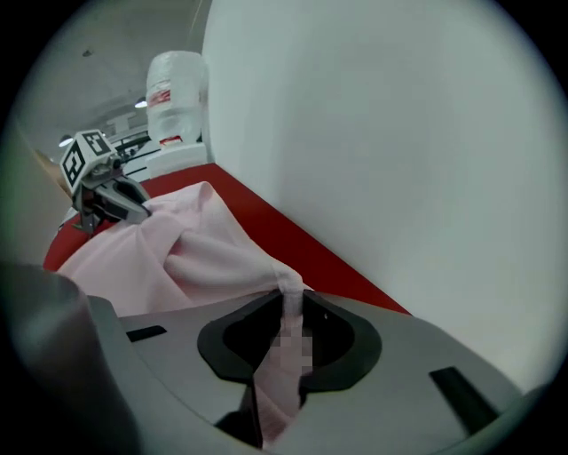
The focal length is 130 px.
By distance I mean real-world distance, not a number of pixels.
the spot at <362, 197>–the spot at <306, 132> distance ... 10.5 cm
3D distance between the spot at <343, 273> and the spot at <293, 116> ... 21.5 cm
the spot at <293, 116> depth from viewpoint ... 15.3 cm
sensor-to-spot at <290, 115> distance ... 15.4 cm
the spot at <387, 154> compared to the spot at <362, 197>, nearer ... The spot at <387, 154>
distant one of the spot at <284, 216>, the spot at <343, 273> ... The spot at <284, 216>
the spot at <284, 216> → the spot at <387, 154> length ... 17.8 cm
